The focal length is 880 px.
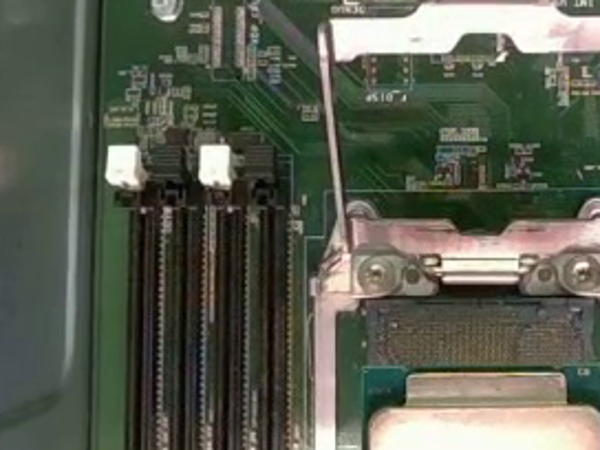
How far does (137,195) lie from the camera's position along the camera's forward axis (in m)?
0.20

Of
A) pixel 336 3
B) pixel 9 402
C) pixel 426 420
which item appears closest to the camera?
pixel 426 420

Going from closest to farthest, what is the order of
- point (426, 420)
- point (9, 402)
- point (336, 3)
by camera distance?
point (426, 420) < point (9, 402) < point (336, 3)

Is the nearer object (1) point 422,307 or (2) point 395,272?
(1) point 422,307

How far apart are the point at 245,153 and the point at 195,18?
0.121 ft

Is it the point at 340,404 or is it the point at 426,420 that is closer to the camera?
the point at 426,420

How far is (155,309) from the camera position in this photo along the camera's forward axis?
0.21m

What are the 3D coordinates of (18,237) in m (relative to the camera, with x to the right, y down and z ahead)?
(-0.056, 0.002, 0.187)

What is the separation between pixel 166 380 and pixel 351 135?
0.231 feet

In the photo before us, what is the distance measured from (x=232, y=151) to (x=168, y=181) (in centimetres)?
1.6

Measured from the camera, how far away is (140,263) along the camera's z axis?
210 mm

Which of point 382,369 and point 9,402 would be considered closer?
point 382,369

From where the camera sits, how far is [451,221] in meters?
0.20

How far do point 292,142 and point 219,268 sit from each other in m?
0.03

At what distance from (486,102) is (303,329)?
6.7 centimetres

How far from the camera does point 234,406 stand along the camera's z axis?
207 mm

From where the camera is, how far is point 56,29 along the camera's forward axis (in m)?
0.20

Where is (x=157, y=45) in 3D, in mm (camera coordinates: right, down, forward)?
(-34, -43, 213)

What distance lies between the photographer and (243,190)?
20.3 centimetres

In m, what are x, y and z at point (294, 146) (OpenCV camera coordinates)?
(-0.001, -0.019, 0.207)

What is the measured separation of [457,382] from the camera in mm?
157

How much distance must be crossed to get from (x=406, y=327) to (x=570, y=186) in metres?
0.06

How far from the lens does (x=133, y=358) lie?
8.29 inches
